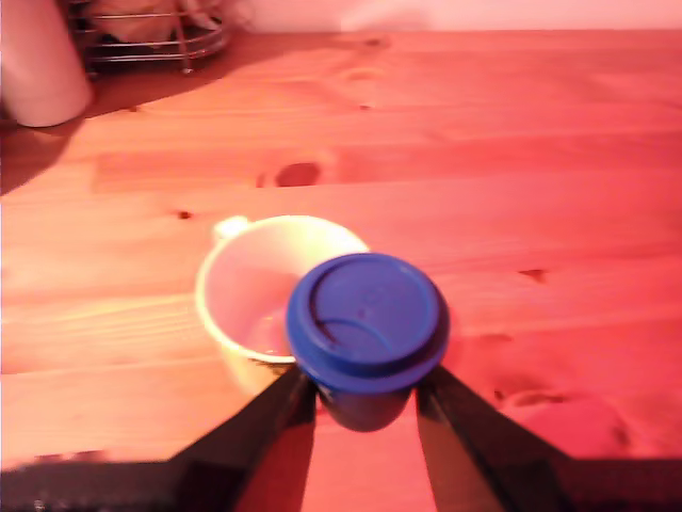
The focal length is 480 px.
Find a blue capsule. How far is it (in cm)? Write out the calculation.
Location: (369, 326)
Opposite edges: (325, 262), (410, 390)
Span in pixels = sqrt((410 - 325)**2 + (390 - 262)**2) = 154 px
True span ~ 3.2 cm
Distance from the camera = focal length * true span / span in pixels = 480 * 3.2 / 154 = 10.0 cm
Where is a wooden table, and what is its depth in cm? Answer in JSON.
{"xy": [555, 159], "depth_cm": 40.3}
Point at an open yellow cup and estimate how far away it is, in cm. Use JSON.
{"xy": [256, 293], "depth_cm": 27.2}
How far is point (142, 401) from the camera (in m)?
0.265
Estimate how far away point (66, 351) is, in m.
0.281
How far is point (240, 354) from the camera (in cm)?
20.2
